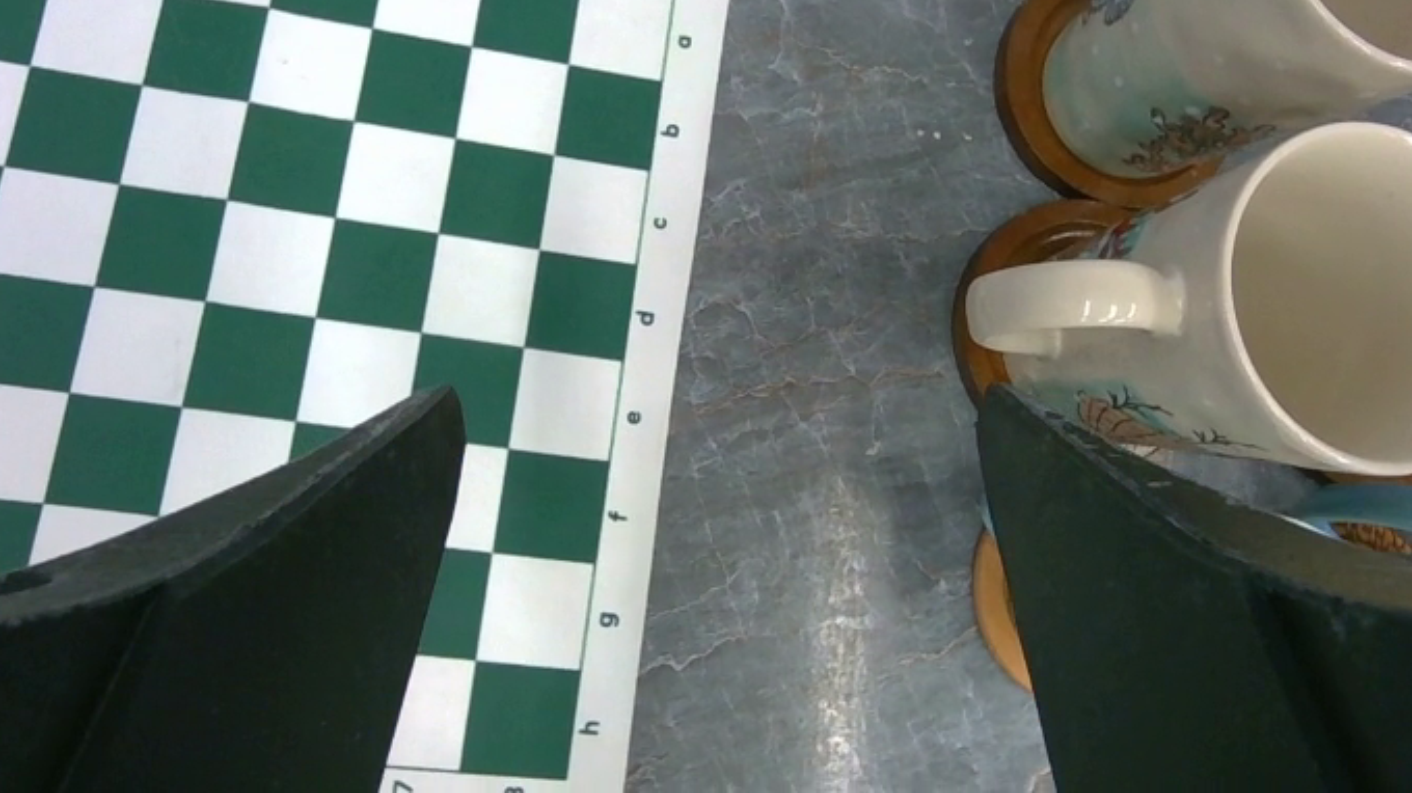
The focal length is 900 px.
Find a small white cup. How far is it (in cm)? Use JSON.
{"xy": [1282, 324], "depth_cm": 29.3}
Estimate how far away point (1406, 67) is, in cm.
23.8
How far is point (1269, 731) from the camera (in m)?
0.070
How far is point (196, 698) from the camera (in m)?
0.075
